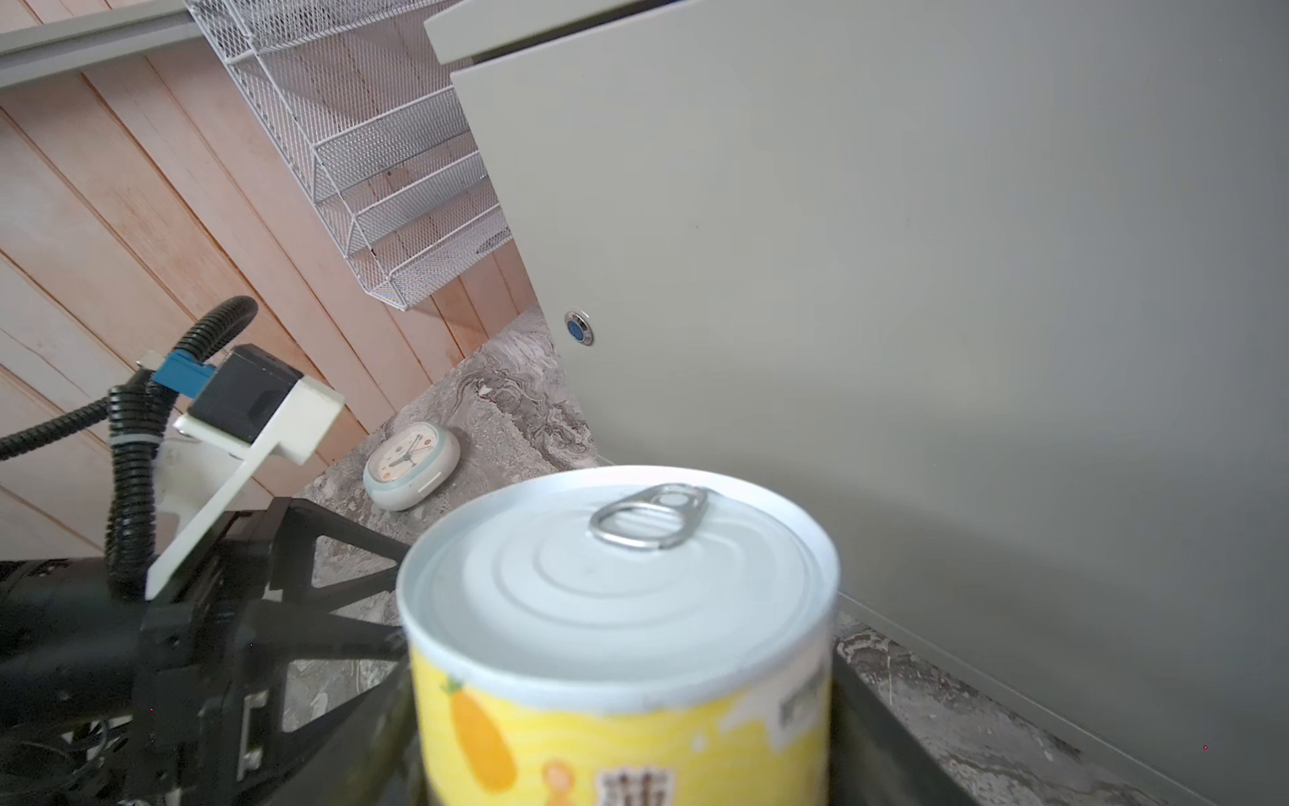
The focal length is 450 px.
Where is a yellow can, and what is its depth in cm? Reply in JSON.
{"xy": [615, 602], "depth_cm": 7.3}
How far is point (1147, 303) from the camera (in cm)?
11.7
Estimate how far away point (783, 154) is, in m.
0.157
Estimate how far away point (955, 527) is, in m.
0.202
